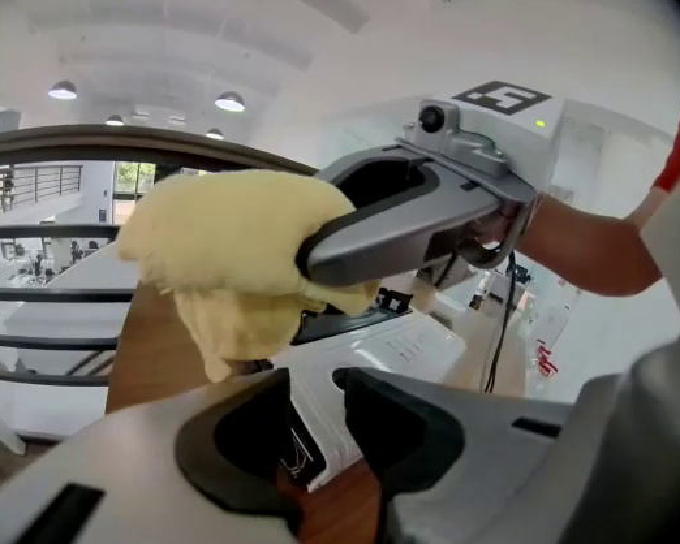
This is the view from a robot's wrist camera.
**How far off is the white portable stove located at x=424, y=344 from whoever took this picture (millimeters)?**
roughly 225 millimeters

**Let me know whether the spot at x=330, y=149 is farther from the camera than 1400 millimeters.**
yes

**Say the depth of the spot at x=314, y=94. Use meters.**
roughly 2.720 meters

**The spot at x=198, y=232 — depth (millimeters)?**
roughly 61 millimeters

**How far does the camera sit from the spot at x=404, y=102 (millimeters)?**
roughly 1759 millimeters

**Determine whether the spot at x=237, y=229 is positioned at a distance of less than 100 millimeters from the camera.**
yes

